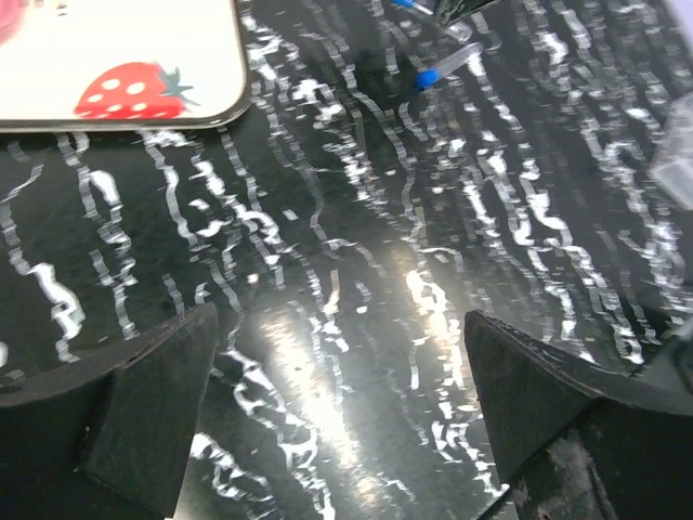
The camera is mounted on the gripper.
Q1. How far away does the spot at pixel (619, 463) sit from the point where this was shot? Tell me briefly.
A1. Maybe 67 millimetres.

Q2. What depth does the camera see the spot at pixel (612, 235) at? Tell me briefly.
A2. 462 millimetres from the camera.

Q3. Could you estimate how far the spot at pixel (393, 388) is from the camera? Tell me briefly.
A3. I'd say 341 millimetres.

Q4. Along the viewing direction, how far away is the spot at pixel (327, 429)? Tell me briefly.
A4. Estimated at 317 millimetres.

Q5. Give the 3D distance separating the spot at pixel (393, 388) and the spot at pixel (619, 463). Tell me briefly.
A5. About 283 millimetres, straight-line.

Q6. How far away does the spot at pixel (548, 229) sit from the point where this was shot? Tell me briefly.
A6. 431 millimetres, roughly.

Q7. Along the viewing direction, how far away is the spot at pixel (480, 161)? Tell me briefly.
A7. About 417 millimetres.

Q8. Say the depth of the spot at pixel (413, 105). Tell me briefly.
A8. 402 millimetres or so.

